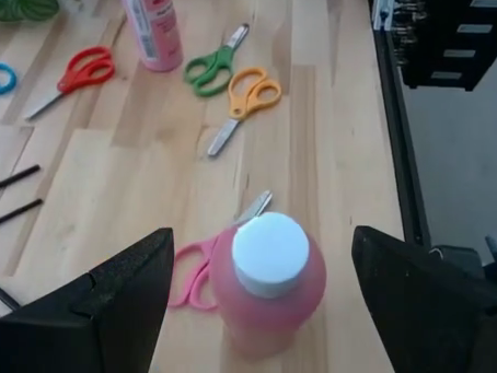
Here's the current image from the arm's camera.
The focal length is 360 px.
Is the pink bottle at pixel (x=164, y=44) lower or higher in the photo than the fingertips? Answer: higher
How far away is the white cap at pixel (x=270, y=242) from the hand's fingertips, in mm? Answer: 17
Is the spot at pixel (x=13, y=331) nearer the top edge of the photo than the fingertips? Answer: no
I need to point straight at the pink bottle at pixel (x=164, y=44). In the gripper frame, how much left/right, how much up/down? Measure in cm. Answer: left 8.3 / up 6.2
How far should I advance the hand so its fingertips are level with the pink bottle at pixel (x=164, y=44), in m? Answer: 0.307
